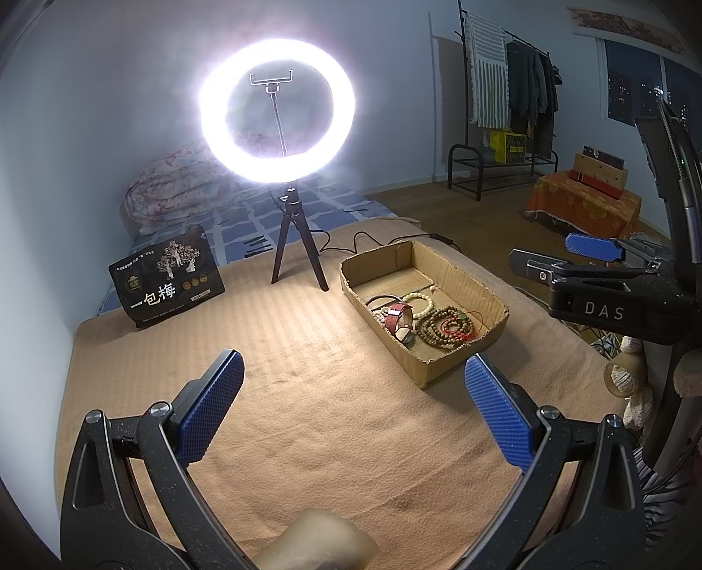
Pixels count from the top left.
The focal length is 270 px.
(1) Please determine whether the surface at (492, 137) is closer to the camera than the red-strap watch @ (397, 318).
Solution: no
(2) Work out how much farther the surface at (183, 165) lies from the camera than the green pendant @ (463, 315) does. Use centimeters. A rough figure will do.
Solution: roughly 50cm
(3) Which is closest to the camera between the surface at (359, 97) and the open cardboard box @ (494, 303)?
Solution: the open cardboard box @ (494, 303)
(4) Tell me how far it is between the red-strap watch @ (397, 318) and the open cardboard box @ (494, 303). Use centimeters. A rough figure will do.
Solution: roughly 16cm
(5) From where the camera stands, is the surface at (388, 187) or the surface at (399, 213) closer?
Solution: the surface at (399, 213)
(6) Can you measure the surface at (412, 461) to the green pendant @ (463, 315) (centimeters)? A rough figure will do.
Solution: roughly 24cm
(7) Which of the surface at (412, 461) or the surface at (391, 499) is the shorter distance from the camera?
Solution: the surface at (391, 499)
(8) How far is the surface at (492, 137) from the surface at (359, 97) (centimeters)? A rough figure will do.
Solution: roughly 112cm
